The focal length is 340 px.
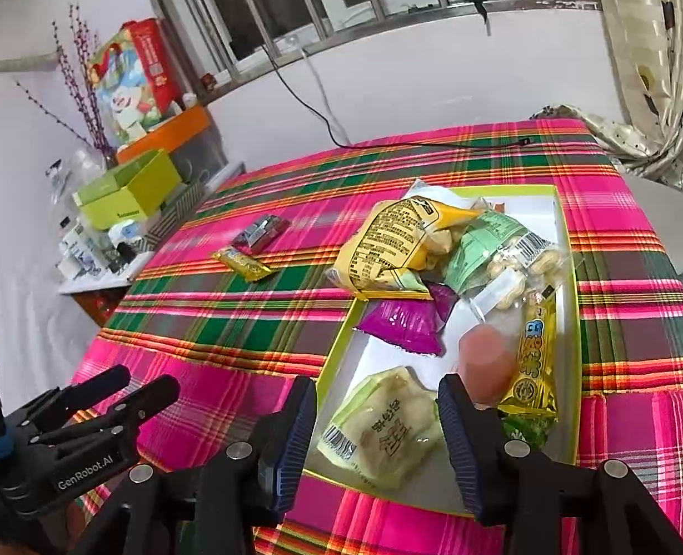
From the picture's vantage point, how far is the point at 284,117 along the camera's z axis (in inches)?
31.87

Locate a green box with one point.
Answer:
(126, 190)

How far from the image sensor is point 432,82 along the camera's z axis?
63.1 cm

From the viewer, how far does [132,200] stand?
62.2 centimetres

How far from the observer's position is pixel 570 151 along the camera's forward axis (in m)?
0.364

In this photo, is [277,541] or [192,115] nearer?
[277,541]

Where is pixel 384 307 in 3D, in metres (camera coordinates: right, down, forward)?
(0.029, 0.021, 0.231)

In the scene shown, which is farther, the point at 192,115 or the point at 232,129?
the point at 232,129

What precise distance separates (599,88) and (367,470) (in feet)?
2.574

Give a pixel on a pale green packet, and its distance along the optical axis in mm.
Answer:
(382, 435), 175 mm

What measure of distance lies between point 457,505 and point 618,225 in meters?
0.281

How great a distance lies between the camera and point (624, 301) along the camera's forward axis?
189 millimetres

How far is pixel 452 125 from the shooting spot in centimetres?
68.2

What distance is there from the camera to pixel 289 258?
39.4cm

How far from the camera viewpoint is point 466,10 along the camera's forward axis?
497 mm

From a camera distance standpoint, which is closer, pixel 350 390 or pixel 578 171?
pixel 350 390

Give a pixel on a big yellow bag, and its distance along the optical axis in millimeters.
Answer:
(399, 246), 202 millimeters

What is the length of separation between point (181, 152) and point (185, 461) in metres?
0.790

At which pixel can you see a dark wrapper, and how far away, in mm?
(260, 232), 430 mm

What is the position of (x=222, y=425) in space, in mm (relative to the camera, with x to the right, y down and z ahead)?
(-101, 120, 252)

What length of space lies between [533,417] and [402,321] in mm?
106

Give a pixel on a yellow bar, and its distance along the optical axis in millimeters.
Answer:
(243,263), 383 millimeters

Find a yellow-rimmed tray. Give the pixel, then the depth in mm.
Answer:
(539, 206), 283 mm
